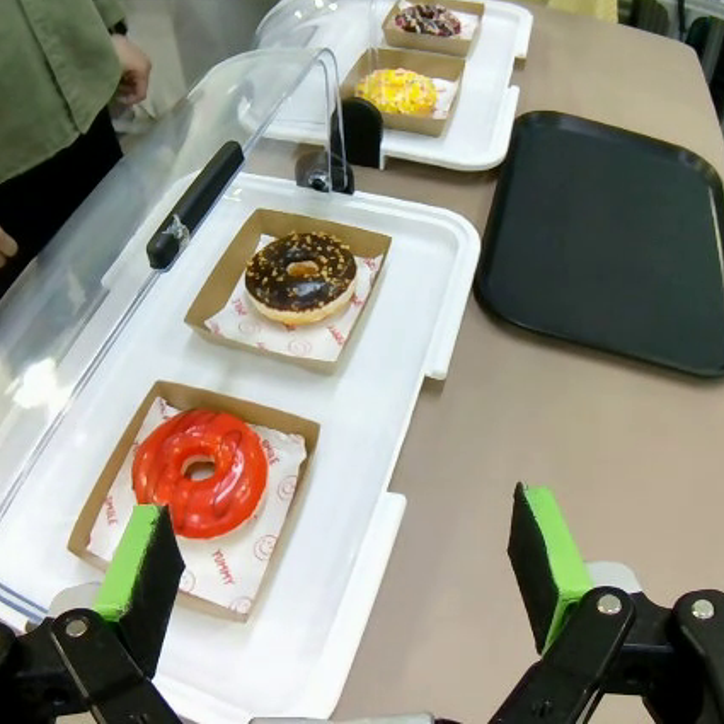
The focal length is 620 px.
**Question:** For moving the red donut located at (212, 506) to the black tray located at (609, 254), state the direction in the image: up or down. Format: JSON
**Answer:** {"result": "up"}

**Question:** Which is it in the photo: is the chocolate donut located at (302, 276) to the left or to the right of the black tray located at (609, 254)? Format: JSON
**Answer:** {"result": "left"}

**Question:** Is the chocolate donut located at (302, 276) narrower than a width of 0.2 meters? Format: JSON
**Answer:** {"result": true}

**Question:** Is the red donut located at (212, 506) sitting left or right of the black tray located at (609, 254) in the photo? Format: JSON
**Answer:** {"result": "left"}

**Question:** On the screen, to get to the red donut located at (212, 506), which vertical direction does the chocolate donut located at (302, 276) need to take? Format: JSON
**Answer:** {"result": "down"}

